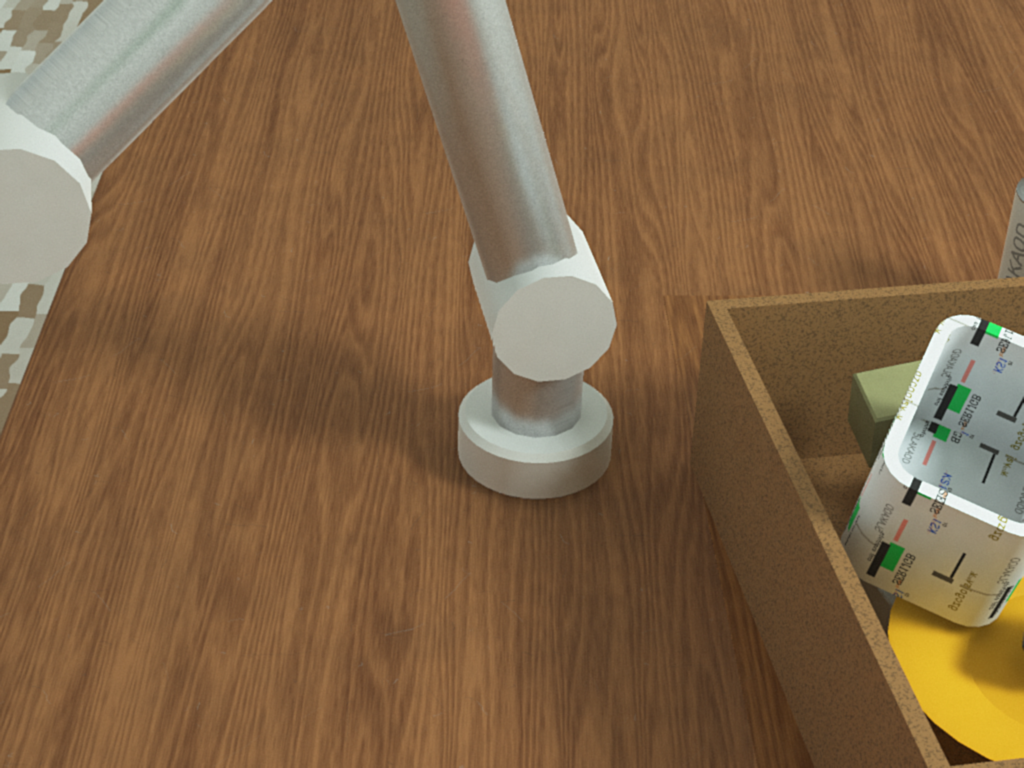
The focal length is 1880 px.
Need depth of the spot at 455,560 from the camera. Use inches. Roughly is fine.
About 43 in.
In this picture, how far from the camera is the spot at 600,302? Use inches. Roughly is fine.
About 42 in.
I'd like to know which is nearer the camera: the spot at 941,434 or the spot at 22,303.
The spot at 941,434.
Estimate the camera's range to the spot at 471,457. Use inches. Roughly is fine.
About 45 in.
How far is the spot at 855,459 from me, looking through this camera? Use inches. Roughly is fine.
About 46 in.
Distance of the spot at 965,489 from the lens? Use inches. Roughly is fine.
About 40 in.
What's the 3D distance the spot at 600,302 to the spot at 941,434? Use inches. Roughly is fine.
About 8 in.
